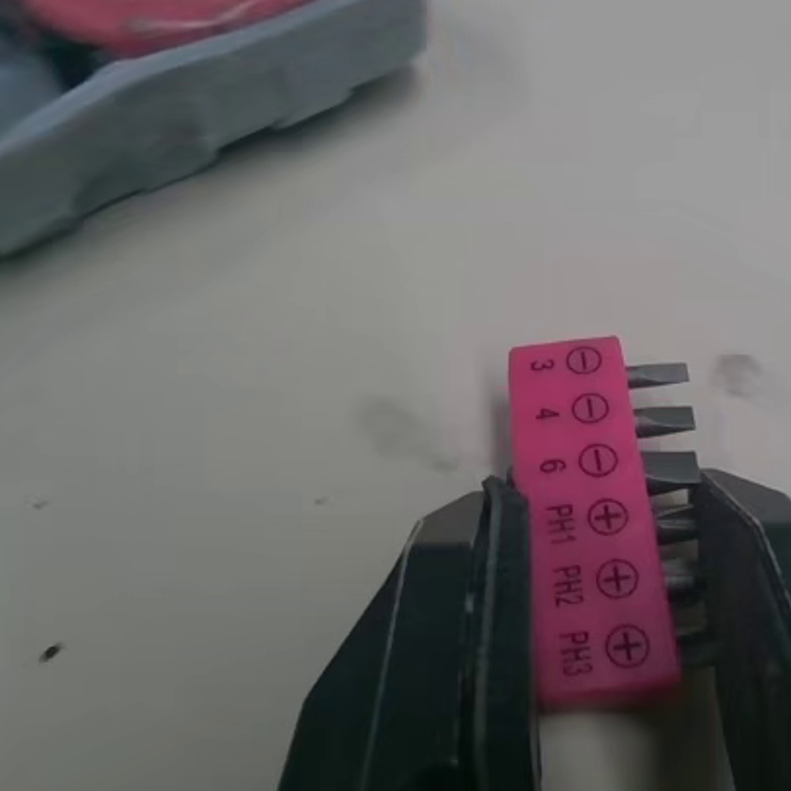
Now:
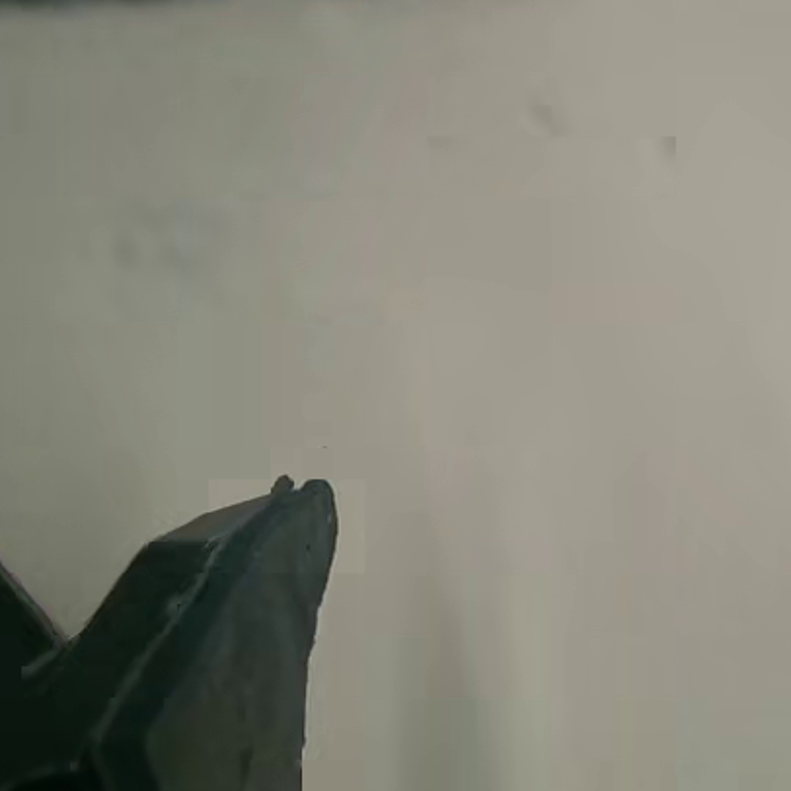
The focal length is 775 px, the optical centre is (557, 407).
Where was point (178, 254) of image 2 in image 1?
out of view
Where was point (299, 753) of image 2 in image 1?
on the gripper
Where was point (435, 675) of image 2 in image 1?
out of view
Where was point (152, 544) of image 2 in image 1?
on the gripper
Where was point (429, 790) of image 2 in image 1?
out of view
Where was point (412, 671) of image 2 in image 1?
out of view
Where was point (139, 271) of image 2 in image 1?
out of view
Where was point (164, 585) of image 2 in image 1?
on the gripper
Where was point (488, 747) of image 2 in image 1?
out of view
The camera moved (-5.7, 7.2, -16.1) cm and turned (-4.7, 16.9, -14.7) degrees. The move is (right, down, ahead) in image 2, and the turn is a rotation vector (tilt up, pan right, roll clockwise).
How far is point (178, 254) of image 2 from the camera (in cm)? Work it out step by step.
Same point in image 1: out of view, so can't triangulate
Estimated depth ≈ 18.3 cm
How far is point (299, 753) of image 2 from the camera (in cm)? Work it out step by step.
Same point in image 1: it moves with the camera, so can't triangulate
Estimated depth ≈ 8.2 cm
